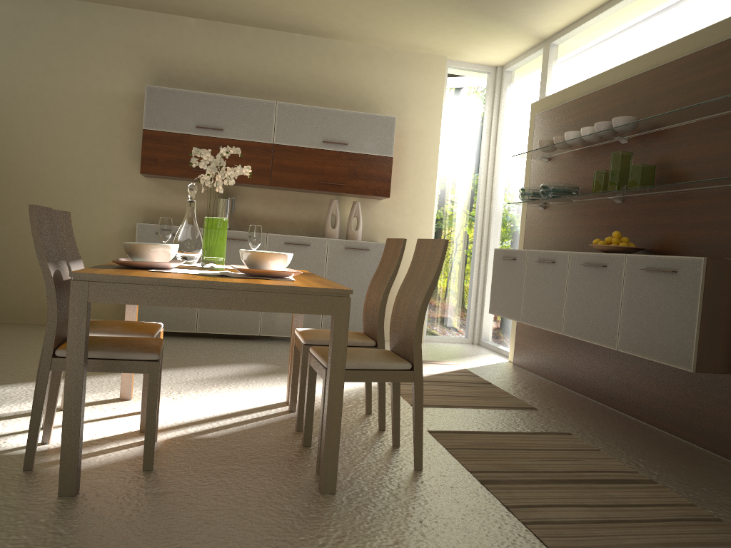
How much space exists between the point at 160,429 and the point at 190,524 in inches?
41.5

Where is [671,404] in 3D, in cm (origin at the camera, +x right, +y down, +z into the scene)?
(180, 77, 372)

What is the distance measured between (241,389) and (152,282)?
6.14 ft

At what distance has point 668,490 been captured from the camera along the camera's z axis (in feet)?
9.03

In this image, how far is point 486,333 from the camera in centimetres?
674

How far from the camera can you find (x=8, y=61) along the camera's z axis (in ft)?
18.6

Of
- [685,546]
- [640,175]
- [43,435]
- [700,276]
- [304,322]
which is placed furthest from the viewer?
[304,322]

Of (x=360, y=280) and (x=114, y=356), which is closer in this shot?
(x=114, y=356)

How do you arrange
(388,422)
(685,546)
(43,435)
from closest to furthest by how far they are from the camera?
(685,546) < (43,435) < (388,422)

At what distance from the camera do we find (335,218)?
6.21 meters

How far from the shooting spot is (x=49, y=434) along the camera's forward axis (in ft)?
8.97

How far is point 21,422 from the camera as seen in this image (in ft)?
9.86

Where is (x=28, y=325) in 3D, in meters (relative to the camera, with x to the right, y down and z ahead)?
(-3.08, 0.47, 5.80)

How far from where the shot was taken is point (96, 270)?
2340mm

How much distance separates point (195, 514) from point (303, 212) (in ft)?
14.4

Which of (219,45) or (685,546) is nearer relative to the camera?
(685,546)

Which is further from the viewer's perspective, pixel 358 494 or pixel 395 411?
pixel 395 411

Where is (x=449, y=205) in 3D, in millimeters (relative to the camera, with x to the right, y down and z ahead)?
(898, -730, 6777)

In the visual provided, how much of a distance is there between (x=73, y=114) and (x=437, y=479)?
4.92 m

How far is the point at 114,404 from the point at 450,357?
3272 millimetres

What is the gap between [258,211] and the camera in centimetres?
623

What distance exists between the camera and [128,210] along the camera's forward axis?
235 inches

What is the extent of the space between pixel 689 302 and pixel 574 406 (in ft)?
4.42
